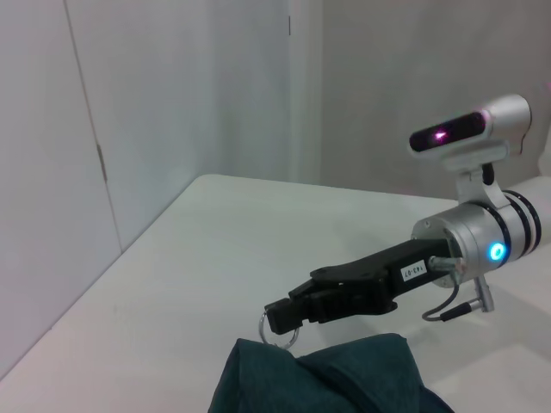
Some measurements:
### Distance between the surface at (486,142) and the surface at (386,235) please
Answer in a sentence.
The distance separating the surface at (486,142) and the surface at (386,235) is roughly 28.1 centimetres.

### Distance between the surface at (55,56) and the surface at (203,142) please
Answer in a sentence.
The distance separating the surface at (55,56) and the surface at (203,142) is roughly 34.7 centimetres.

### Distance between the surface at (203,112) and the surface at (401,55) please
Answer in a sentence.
The distance separating the surface at (203,112) and the surface at (401,55) is roughly 77.5 centimetres.

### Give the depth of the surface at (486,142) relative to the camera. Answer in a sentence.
The photo places the surface at (486,142) at a depth of 39.9 centimetres.

